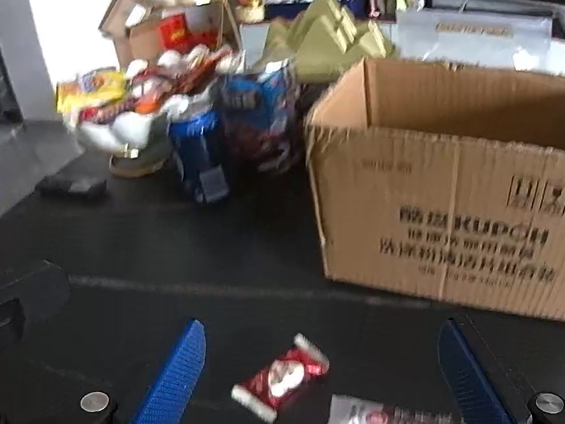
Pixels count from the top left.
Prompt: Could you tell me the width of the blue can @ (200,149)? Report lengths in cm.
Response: About 5.8 centimeters, judging by the image.

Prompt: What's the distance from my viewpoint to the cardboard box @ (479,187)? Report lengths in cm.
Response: The cardboard box @ (479,187) sits about 24.0 centimeters away.

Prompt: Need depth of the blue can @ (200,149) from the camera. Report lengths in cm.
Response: Looks like 42.4 centimeters.

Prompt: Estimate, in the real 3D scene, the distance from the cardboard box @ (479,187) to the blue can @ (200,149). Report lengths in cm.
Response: It's about 29.8 centimeters.

